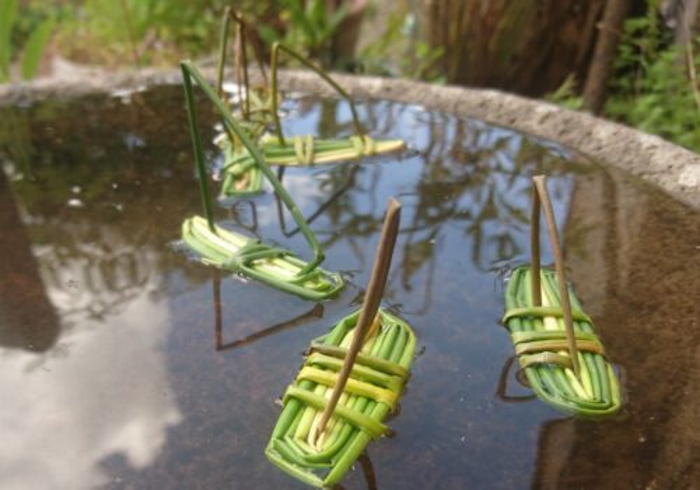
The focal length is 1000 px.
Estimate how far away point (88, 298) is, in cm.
37.5
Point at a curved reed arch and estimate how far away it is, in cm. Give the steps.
Pixel: (251, 150)
Edge pixels: (181, 63), (315, 268)
Size in the image = √((315 - 181)² + (268 - 63)²) = 245 px
True size ≈ 8.9 cm
Distance from the camera = focal length · true size / size in the image = 1000 · 8.9 / 245 = 36.3 cm
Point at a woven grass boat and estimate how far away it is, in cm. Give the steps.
Pixel: (556, 331)
Edge pixels: (534, 179), (584, 415)
Size in the image = √((584 - 534)² + (415 - 179)²) = 241 px
True size ≈ 8.0 cm
Distance from the camera = focal length · true size / size in the image = 1000 · 8.0 / 241 = 33.2 cm
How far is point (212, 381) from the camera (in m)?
0.333
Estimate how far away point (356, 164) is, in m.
0.475
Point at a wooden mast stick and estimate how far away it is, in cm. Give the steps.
Pixel: (367, 307)
Edge pixels: (314, 441), (398, 203)
Size in the image = √((398 - 314)² + (441 - 203)²) = 252 px
True size ≈ 7.1 cm
Distance from the camera = focal length · true size / size in the image = 1000 · 7.1 / 252 = 28.2 cm
